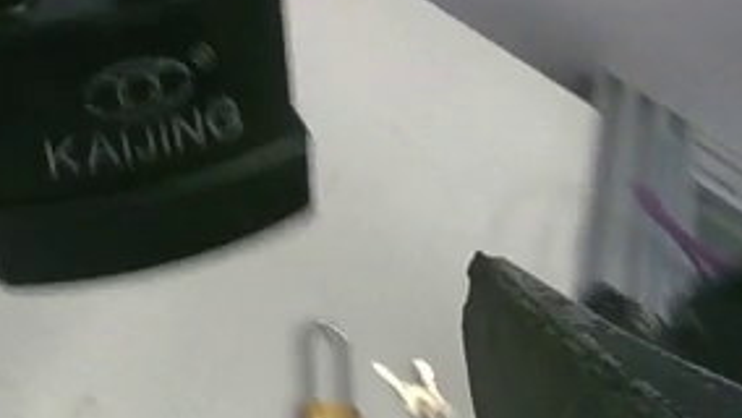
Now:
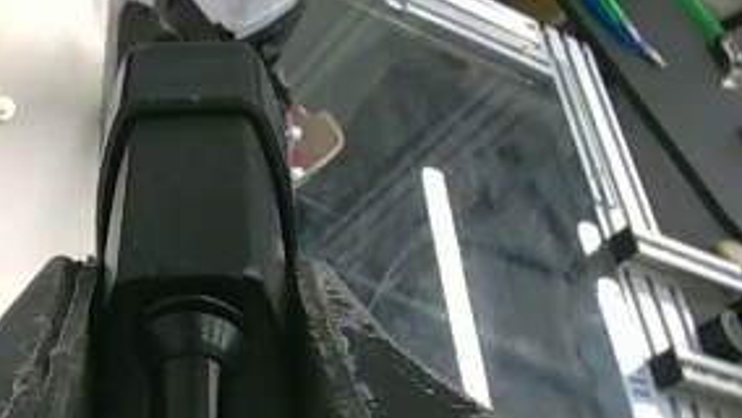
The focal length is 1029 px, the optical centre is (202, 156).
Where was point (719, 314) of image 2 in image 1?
out of view
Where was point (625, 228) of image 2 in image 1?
out of view
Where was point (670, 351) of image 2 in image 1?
out of view
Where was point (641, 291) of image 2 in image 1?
out of view
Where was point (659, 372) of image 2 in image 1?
out of view
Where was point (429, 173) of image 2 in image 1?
out of view
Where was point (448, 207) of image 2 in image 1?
out of view
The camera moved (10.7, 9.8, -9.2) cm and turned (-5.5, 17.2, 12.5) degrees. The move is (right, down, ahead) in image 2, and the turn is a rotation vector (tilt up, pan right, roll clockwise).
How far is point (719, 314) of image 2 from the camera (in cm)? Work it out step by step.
Same point in image 1: out of view, so can't triangulate
Depth by eye ≈ 92.8 cm
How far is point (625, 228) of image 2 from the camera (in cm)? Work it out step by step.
Same point in image 1: out of view, so can't triangulate
Depth by eye ≈ 91.7 cm
